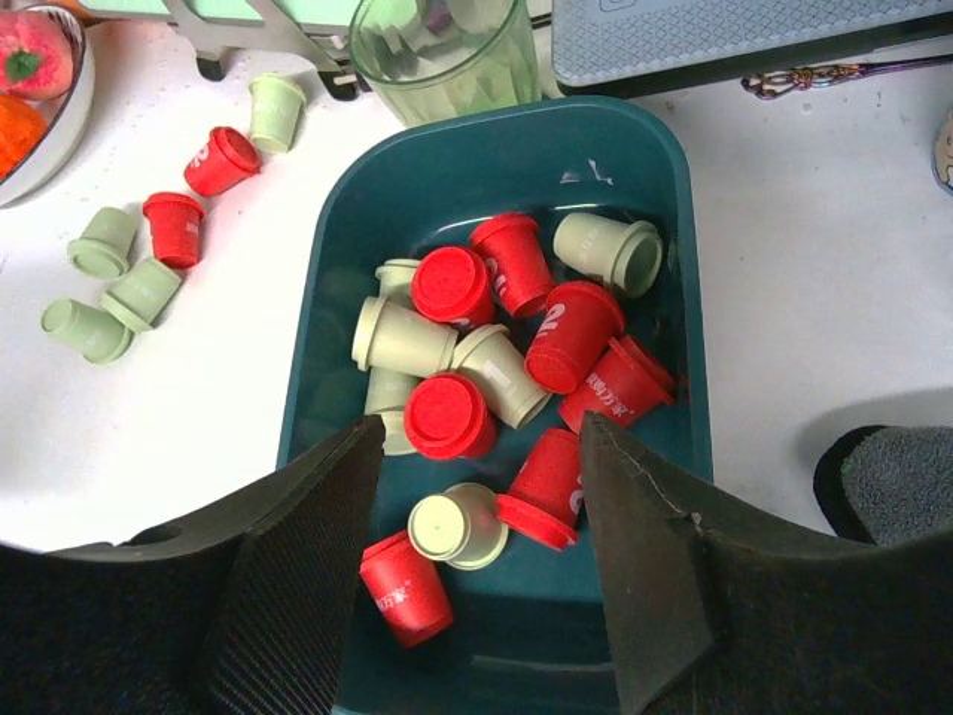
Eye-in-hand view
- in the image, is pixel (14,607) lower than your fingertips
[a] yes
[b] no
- [a] yes
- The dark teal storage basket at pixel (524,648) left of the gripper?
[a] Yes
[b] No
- [b] No
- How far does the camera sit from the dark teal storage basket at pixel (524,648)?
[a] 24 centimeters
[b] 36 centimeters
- [a] 24 centimeters
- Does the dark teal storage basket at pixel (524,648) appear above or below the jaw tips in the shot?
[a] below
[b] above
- [a] below
